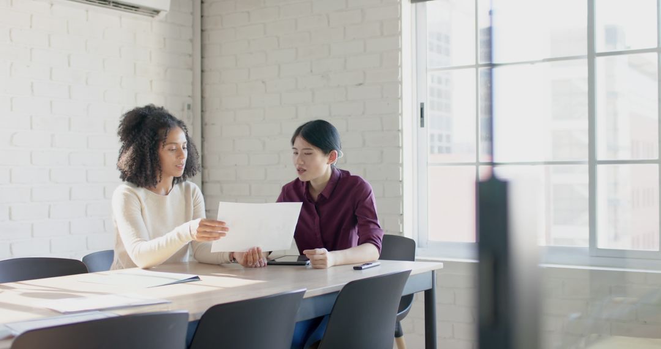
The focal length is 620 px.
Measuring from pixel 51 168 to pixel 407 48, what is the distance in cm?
203

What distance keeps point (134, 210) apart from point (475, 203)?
78.6 inches

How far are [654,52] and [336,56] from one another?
2.72 m

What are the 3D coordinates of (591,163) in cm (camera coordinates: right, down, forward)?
(53, -2, 126)

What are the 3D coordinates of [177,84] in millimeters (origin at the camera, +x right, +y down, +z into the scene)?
(-976, -571, 3971)

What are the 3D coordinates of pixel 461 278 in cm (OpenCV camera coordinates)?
(66, 53, 314)

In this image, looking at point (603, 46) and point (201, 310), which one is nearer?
point (603, 46)

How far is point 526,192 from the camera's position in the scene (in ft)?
1.59

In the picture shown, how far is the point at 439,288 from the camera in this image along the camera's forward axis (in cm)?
329

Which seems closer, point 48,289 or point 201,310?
point 201,310

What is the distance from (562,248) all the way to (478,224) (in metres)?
0.15

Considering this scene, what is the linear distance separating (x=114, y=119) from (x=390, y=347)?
2.36 meters

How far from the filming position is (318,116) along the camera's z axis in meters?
3.65

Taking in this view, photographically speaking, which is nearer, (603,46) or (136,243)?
(603,46)

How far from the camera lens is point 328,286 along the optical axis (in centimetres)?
179

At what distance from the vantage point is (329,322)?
1690 millimetres

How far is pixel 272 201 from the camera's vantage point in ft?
12.5

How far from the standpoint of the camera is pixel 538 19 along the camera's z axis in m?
0.52

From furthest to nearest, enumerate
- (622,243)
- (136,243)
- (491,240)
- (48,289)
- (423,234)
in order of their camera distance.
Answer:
1. (423,234)
2. (136,243)
3. (48,289)
4. (622,243)
5. (491,240)

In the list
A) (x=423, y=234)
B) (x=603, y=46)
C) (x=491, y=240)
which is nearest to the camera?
(x=491, y=240)

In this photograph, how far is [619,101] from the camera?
1.33 m

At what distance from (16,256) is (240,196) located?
4.31 ft

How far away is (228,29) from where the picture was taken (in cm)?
396
